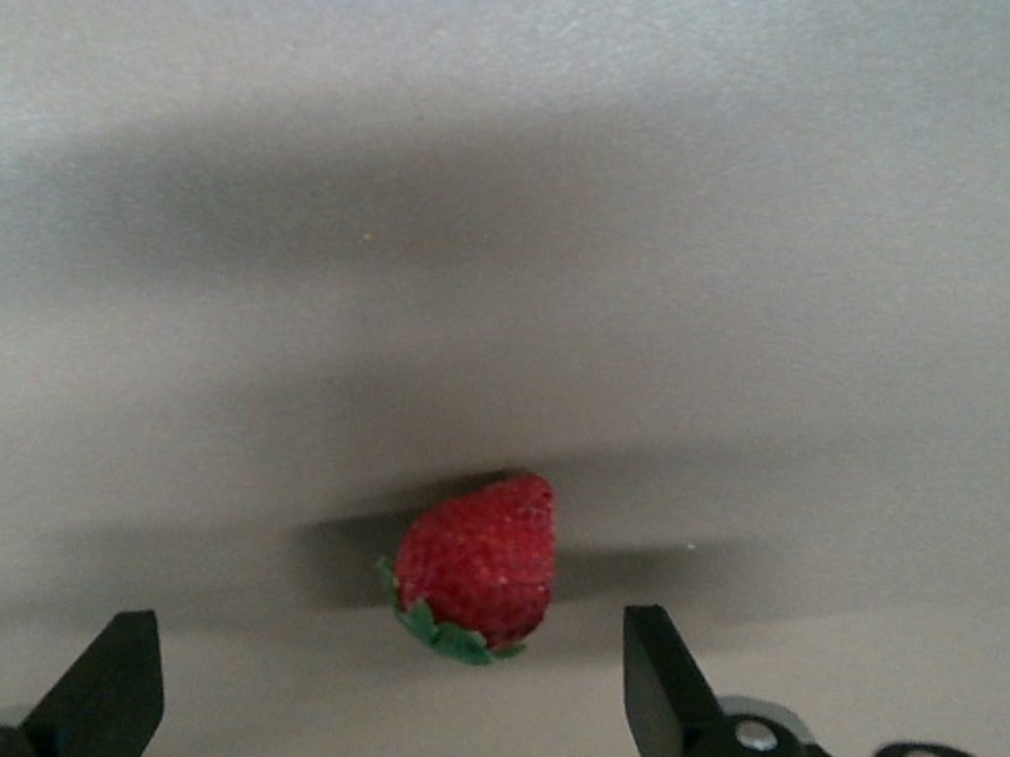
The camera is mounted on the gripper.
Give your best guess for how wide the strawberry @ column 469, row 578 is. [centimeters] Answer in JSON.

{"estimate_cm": 3.1}

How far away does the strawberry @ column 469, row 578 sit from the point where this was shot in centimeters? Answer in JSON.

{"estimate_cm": 14.2}

